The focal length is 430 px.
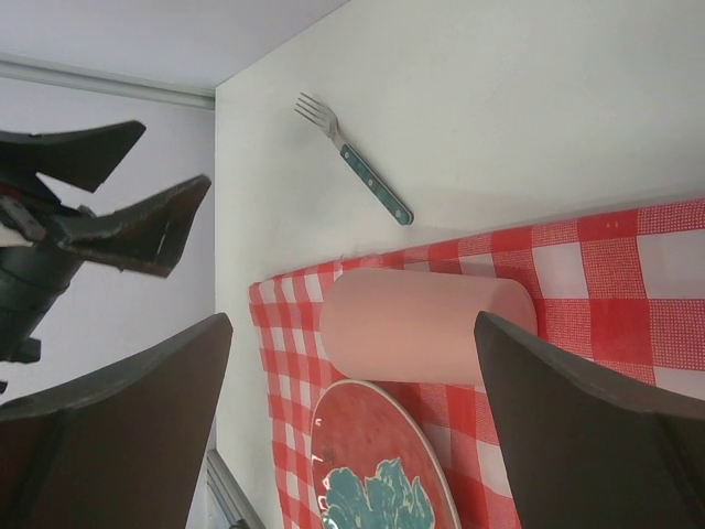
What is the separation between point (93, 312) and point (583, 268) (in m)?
0.790

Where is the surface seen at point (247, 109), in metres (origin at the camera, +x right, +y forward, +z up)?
(-0.167, 0.637, 0.226)

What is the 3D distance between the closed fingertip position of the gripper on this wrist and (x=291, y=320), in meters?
0.392

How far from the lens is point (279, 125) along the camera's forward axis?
0.554 metres

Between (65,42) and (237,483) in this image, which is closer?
(65,42)

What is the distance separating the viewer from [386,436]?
0.383 meters

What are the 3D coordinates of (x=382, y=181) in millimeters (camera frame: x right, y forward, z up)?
(19, 392, 75)

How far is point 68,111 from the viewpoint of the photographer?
0.696 metres

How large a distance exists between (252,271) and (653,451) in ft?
2.020

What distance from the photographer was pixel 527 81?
0.275 metres

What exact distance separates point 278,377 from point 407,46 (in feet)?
1.366

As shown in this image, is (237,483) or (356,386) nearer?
(356,386)

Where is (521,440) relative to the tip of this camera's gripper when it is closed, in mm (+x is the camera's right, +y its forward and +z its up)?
(40, -42, -25)

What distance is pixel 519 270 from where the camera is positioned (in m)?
0.270

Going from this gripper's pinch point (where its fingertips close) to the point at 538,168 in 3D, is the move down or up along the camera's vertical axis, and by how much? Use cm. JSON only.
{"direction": "up", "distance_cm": 7.7}

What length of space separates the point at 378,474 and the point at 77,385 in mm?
361

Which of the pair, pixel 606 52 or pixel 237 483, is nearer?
pixel 606 52

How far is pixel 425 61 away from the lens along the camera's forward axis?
1.129 ft

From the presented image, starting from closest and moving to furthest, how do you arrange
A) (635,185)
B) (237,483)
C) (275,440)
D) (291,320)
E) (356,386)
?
(635,185) < (356,386) < (291,320) < (275,440) < (237,483)

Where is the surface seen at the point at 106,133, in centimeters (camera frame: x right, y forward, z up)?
(-21.4, 36.3, 11.0)

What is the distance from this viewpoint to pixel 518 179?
0.282 m

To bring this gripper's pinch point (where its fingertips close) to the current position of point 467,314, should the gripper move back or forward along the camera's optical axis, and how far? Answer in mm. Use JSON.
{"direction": "forward", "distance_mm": 89}

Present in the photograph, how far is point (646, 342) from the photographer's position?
0.217 meters

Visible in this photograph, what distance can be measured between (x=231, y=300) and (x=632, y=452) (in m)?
0.702

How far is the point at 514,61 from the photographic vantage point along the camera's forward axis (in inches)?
11.07

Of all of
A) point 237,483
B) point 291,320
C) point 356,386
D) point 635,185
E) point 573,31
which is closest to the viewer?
point 635,185

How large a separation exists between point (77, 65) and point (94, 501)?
79.3 centimetres
